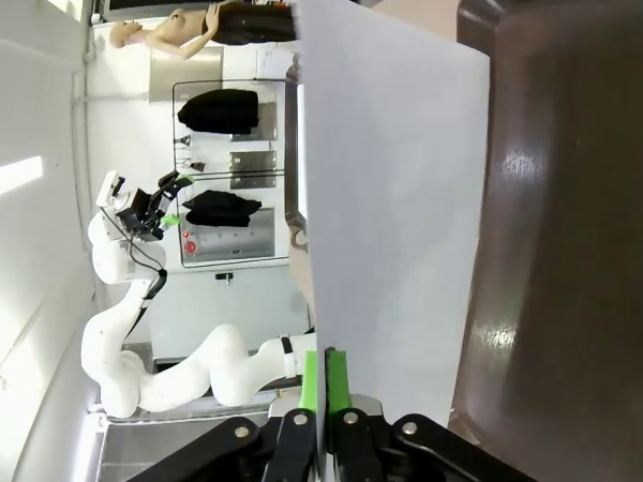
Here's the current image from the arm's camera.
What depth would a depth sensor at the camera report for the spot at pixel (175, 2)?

roughly 3.498 metres

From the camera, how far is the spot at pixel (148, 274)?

roughly 0.834 metres

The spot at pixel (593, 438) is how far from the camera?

roughly 0.169 metres

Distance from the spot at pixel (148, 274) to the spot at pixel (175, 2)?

roughly 4.005 metres

